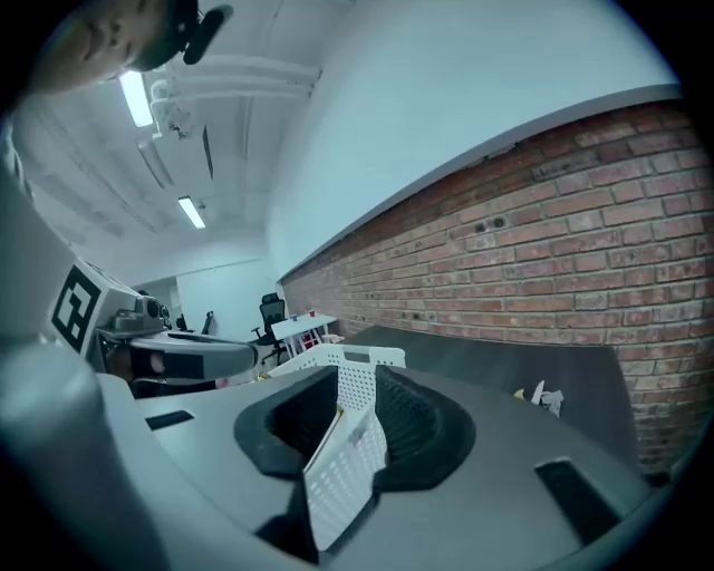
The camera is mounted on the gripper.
- If I'm looking through this camera, how far away is pixel 245,239?
- 3733 millimetres
- is pixel 443,276 further away than 400 millimetres from cam
- yes
- Give me the depth of pixel 288,269.
- 2471 millimetres
